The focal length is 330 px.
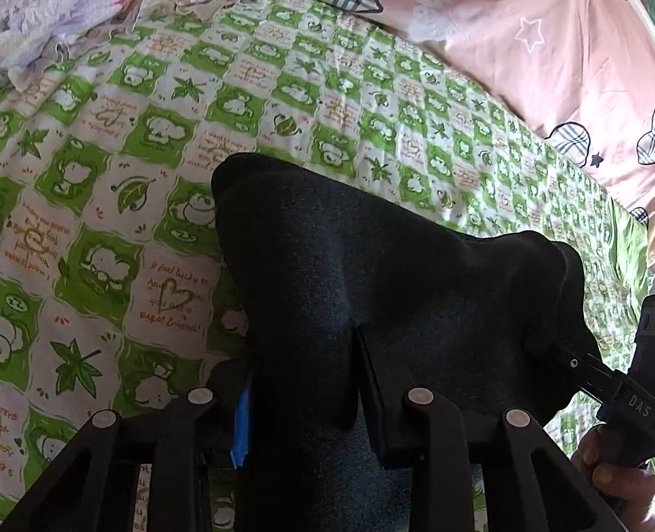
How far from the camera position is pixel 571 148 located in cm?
50.3

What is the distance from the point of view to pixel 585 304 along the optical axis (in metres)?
0.380

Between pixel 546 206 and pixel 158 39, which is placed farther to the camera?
pixel 546 206

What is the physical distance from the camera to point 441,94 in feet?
1.193

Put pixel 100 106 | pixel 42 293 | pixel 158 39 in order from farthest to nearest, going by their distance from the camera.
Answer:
1. pixel 158 39
2. pixel 100 106
3. pixel 42 293

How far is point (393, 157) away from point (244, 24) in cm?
20.9

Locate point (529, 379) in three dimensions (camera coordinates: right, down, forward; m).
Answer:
(0.124, 0.070, 0.166)

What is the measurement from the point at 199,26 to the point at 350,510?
36.4 cm

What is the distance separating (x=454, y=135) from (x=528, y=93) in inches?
9.29

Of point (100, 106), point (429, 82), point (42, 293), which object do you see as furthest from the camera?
point (429, 82)

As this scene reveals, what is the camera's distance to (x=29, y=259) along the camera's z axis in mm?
110

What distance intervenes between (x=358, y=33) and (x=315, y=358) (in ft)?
1.305

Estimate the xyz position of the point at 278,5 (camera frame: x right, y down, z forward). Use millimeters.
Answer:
(-54, -314, 303)

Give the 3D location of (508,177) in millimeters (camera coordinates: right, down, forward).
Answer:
(252, -118, 393)

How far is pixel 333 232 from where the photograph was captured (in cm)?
13.5

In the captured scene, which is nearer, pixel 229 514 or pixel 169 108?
pixel 229 514

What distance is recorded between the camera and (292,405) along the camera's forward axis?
9.7 centimetres

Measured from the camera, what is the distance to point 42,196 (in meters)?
0.125

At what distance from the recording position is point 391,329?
0.140 metres

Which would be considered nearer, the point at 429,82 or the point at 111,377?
the point at 111,377

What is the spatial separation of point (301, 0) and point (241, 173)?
1.147ft

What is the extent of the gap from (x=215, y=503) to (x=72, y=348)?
0.093m

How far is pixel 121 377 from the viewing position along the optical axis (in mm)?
118
